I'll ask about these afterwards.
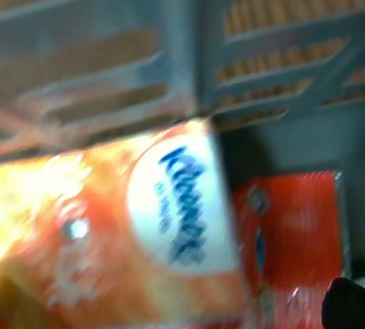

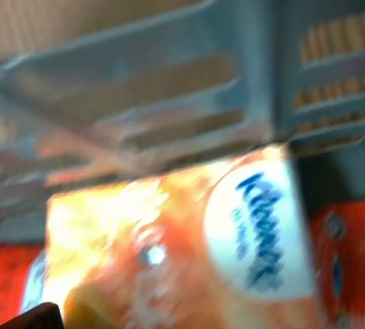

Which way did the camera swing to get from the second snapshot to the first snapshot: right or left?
right
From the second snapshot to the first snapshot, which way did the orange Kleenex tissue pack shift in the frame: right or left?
left
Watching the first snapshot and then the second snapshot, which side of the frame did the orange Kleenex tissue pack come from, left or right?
left
